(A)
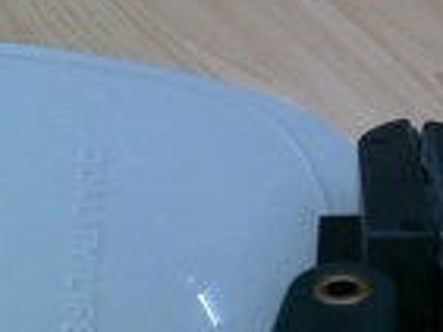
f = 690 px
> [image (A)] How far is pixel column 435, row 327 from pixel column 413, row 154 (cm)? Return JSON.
{"result_cm": 2.9}
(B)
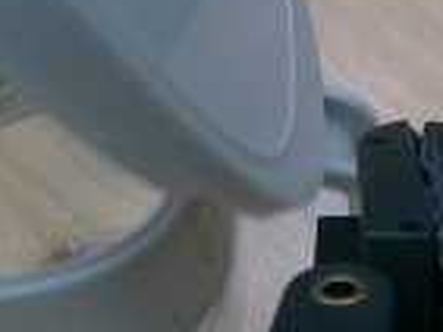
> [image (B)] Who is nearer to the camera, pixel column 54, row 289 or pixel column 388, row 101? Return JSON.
{"result": "pixel column 54, row 289"}
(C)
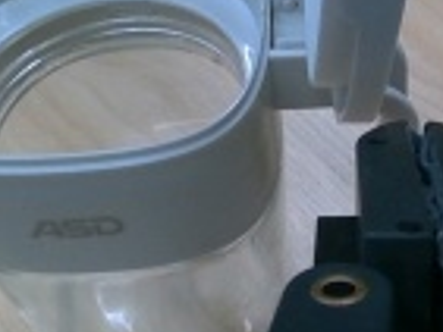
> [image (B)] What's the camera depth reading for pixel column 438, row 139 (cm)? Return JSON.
{"result_cm": 10.4}
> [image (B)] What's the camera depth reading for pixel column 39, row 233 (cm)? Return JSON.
{"result_cm": 23.6}
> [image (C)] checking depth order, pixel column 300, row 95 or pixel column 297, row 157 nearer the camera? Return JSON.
{"result": "pixel column 300, row 95"}
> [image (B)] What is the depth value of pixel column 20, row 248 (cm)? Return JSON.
{"result_cm": 23.4}
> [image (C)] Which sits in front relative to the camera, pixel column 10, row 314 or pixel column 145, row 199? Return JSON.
{"result": "pixel column 145, row 199"}
